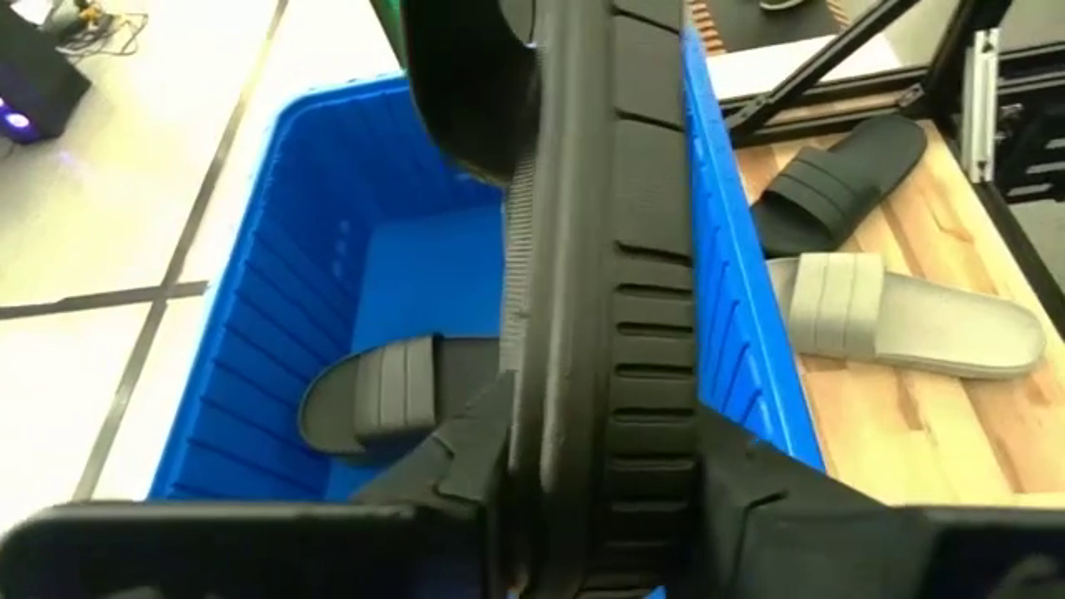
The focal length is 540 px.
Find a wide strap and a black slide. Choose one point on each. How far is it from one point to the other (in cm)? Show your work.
Wide strap: at (834, 313), depth ~ 48.3 cm
Black slide: at (834, 182), depth ~ 55.2 cm
Difference in the image plane ~ 14.0 cm
Depth difference = 55.2 - 48.3 = 6.9 cm
Straight-line distance = sqrt(difference in the image plane**2 + depth difference**2) = sqrt(14.0**2 + 6.9**2) = 15.6 cm
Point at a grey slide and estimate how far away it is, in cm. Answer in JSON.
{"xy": [867, 315], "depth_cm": 46.9}
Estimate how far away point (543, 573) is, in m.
0.075
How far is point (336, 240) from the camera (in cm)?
62.0
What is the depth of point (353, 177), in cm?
63.5
